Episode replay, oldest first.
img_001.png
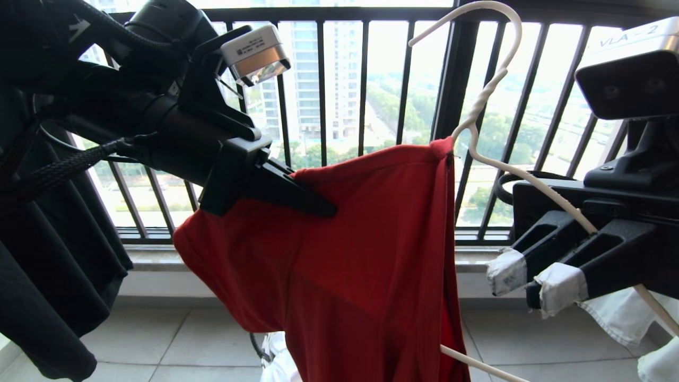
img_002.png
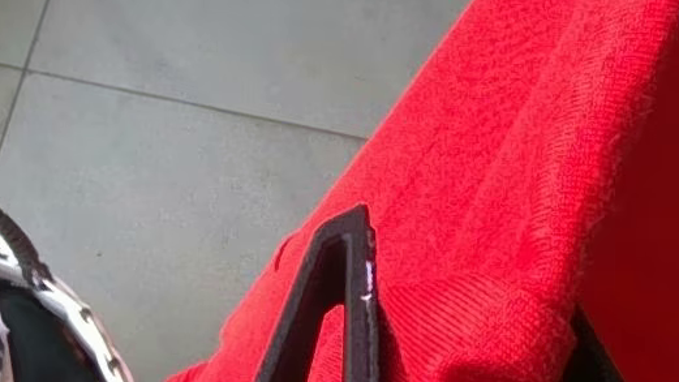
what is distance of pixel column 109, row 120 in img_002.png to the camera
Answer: approximately 1091 mm
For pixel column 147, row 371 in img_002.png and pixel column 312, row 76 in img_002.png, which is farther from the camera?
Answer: pixel column 312, row 76 in img_002.png
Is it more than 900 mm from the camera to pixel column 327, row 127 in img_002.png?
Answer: yep
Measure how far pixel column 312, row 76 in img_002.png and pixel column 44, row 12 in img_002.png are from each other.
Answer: approximately 363 mm
